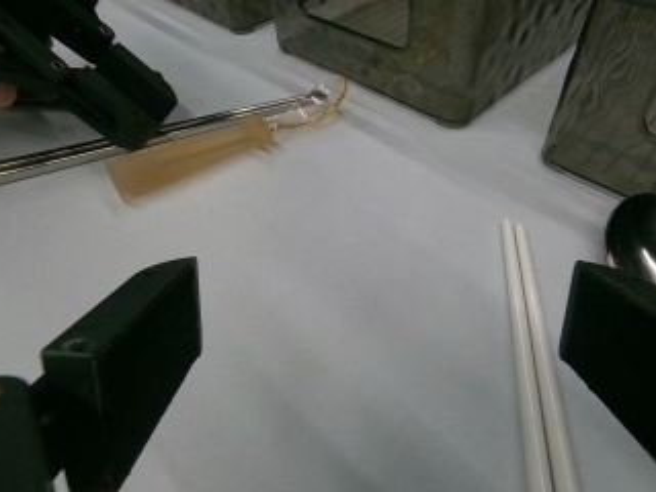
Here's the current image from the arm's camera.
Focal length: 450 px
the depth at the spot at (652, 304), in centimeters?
7.5
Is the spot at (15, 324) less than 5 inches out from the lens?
No.
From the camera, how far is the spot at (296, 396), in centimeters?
14.3
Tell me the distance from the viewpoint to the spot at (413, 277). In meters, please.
0.170
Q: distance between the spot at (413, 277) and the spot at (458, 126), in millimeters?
102
